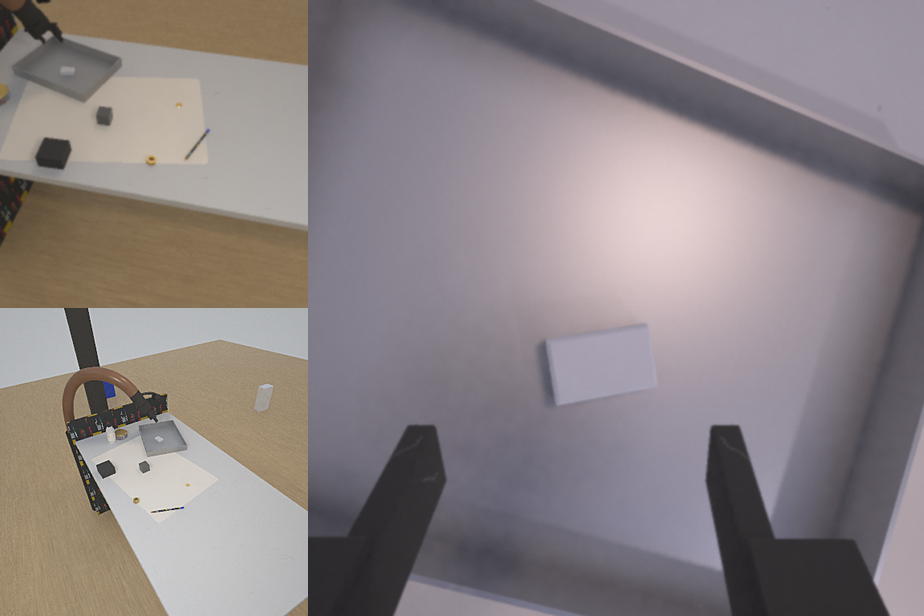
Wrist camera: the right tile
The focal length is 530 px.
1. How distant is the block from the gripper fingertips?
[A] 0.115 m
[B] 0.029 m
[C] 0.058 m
A
